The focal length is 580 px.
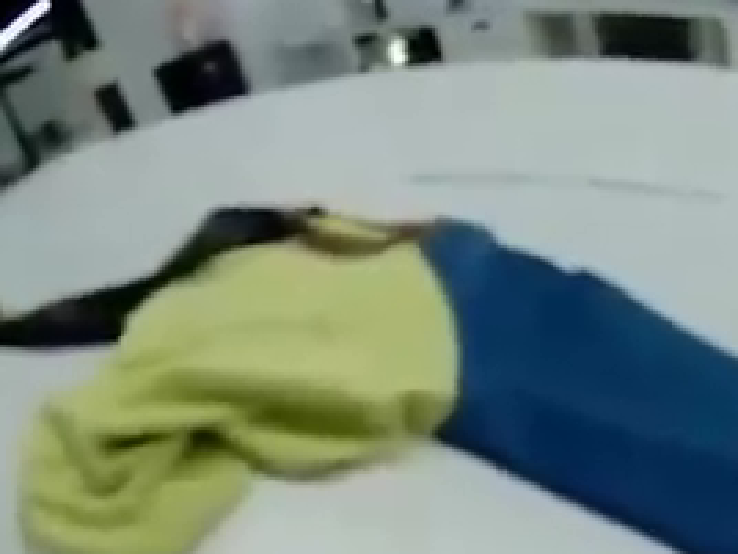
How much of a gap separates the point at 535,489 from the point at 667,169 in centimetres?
37.7

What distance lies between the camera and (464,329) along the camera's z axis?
0.319 meters

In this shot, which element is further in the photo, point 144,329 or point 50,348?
point 50,348

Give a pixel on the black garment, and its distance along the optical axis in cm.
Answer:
[83, 307], 47.0 cm

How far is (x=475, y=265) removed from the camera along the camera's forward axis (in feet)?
1.234

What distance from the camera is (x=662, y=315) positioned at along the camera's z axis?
29.4 centimetres

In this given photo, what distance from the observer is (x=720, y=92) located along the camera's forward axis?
690mm

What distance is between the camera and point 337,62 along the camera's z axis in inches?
122.06

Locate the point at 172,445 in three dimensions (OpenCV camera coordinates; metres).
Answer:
(-0.091, 0.076, 0.249)

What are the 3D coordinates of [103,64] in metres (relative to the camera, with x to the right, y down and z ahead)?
(-1.449, -1.317, 2.957)

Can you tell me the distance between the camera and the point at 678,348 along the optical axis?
0.268m

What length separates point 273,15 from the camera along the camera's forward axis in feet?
9.101

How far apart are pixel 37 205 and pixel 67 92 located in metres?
4.628

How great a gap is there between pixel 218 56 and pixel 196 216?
2249 mm

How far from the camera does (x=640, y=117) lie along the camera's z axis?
24.32 inches

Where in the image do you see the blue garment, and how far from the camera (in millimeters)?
(717, 450), 208 millimeters

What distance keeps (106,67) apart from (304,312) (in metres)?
3.246

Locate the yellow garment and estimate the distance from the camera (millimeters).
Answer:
(249, 409), 262 millimeters

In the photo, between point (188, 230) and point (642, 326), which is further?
point (188, 230)

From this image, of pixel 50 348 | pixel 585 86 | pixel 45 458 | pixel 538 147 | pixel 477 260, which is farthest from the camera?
pixel 585 86
